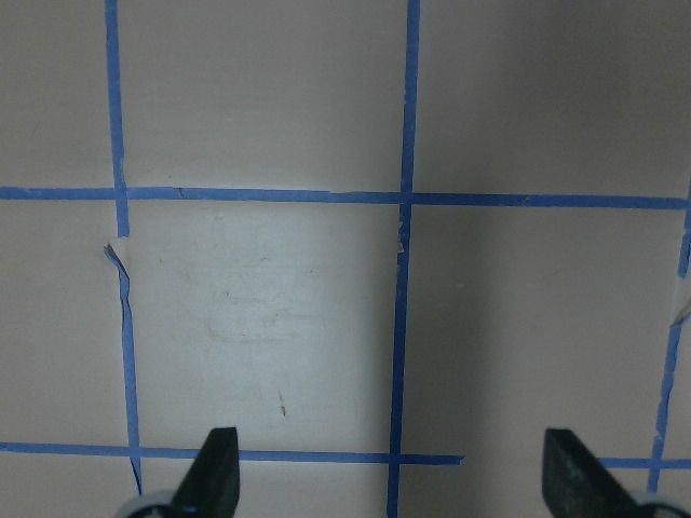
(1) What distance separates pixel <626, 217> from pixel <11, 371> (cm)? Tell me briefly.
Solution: The distance separating pixel <626, 217> and pixel <11, 371> is roughly 56.2 cm.
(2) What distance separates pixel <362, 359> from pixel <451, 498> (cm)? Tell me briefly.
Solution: The distance separating pixel <362, 359> and pixel <451, 498> is roughly 16.1 cm.
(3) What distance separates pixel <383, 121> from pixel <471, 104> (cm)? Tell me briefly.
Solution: The distance separating pixel <383, 121> and pixel <471, 104> is roughly 7.3 cm.
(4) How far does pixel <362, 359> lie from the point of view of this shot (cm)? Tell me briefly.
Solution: Pixel <362, 359> is at a depth of 45.0 cm.
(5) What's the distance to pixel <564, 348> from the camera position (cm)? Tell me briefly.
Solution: Measured from the camera, pixel <564, 348> is 44.5 cm away.
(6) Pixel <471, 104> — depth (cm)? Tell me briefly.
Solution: In this image, the depth of pixel <471, 104> is roughly 41.0 cm.
